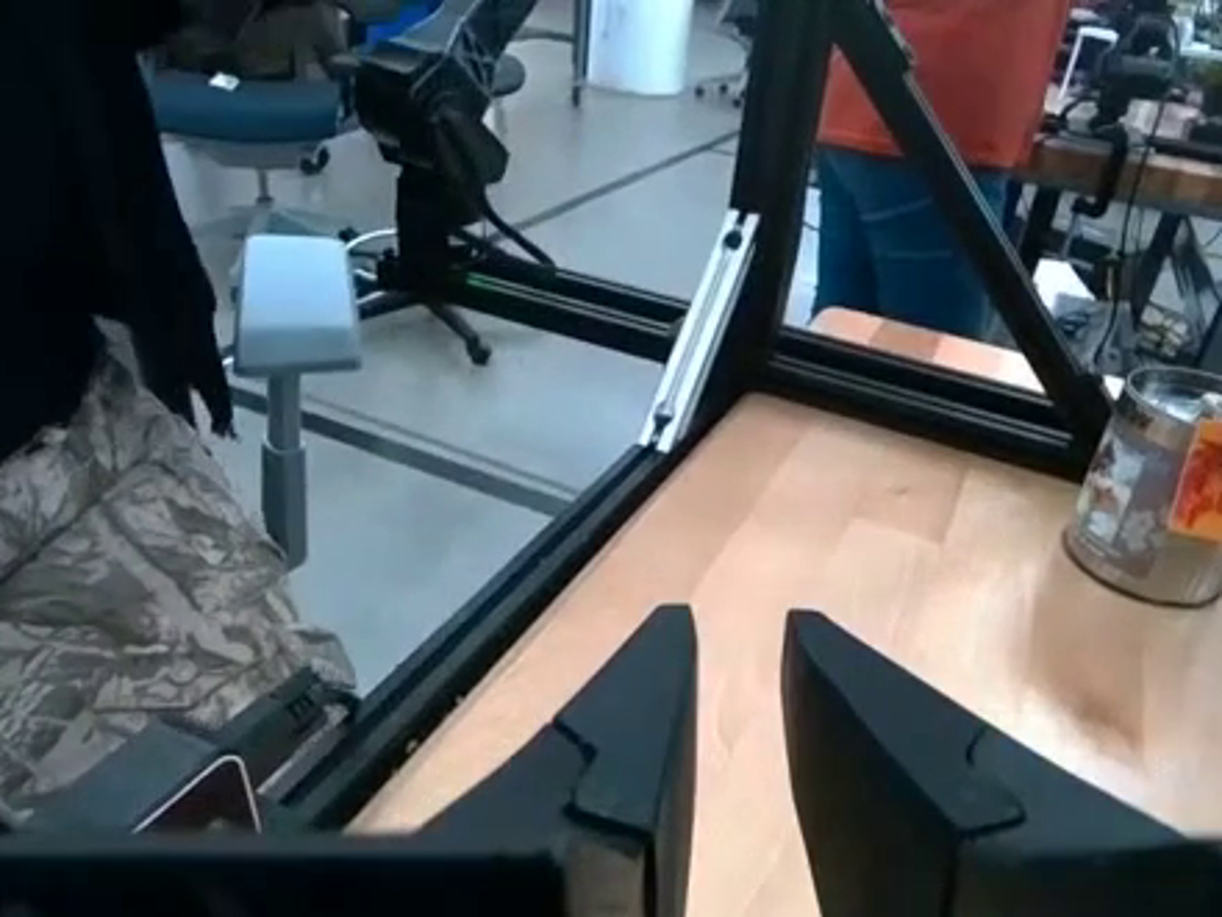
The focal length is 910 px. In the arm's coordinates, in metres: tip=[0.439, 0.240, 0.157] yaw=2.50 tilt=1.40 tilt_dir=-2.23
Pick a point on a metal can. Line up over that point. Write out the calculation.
Metal can: at (1156, 565)
Spot straight below the gripper: below the picture
Offset right in the picture ≈ 0.228 m
Offset up in the picture ≈ 0.251 m
Picture right, in the arm's axes = (cos(yaw), sin(yaw)) = (cos(2.50), sin(2.50)) = (-0.801, 0.598)
Picture up, in the arm's axes = (-sin(yaw), cos(yaw)) = (-0.598, -0.801)
Move = offset right * picture right + offset up * picture up = 0.228 * (-0.801, 0.598) + 0.251 * (-0.598, -0.801) = (-0.333, -0.065) m
Goal = tip + move = (0.439, 0.240) + (-0.333, -0.065) = (0.106, 0.175) m
Length of the move = sqrt((-0.333)^2 + (-0.065)^2) = 0.339 m
Lined up already (within 0.02 m)? 0.339 >= 0.02, so no
